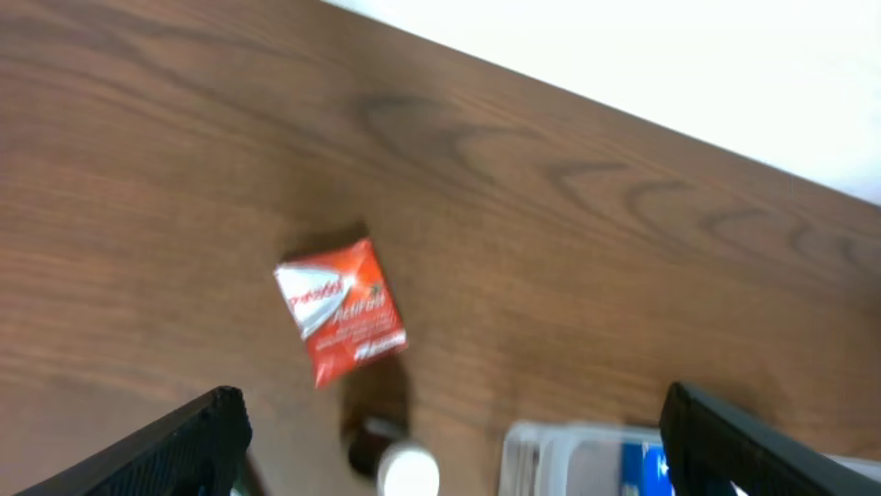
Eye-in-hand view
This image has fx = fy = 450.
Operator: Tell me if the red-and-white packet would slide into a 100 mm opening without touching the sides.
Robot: Yes
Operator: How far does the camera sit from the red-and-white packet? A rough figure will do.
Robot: 316 mm
